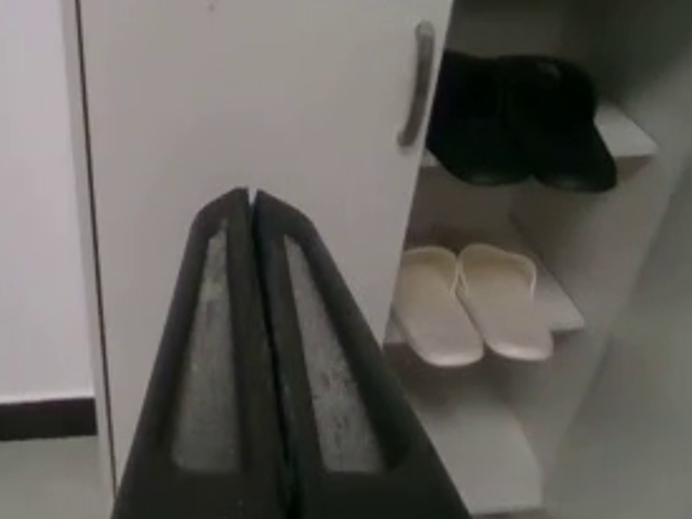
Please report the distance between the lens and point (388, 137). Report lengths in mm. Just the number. 591
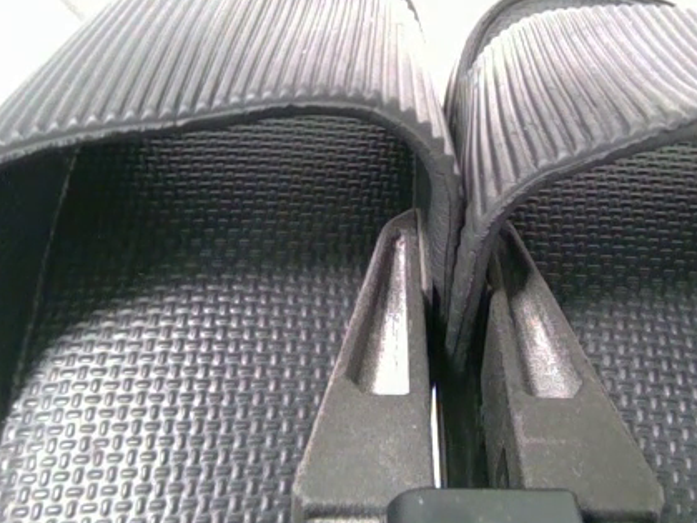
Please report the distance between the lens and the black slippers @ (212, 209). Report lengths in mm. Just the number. 159
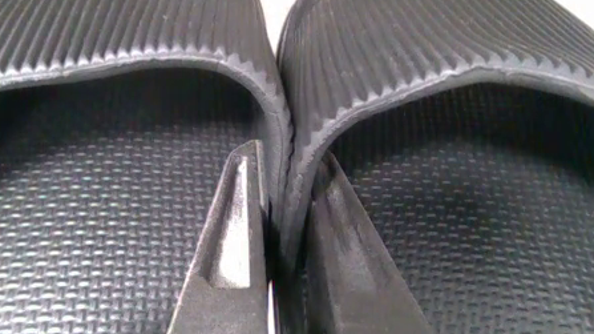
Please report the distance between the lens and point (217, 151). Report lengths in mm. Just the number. 215
